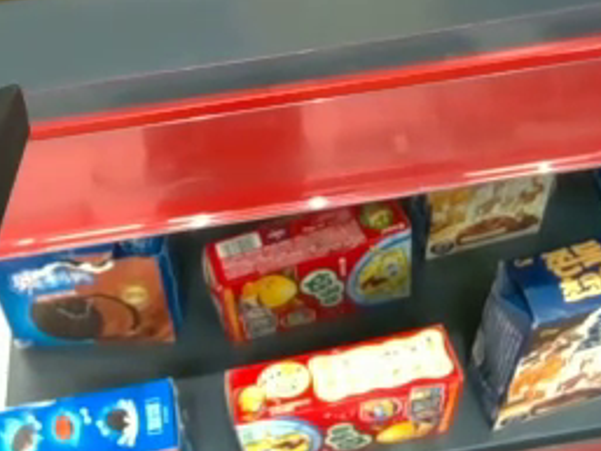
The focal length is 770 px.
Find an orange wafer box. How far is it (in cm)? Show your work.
Location: (337, 400)
Opposite edges: (234, 423), (461, 375)
Span in the image = √((461 − 234)² + (423 − 375)²) = 232 px
Actual span ≈ 12.9 cm
Distance from the camera = focal length × actual span ÷ span in the image = 770 × 12.9 ÷ 232 = 42.8 cm
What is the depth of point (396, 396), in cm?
42.6
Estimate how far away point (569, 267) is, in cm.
39.2
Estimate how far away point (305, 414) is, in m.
0.42
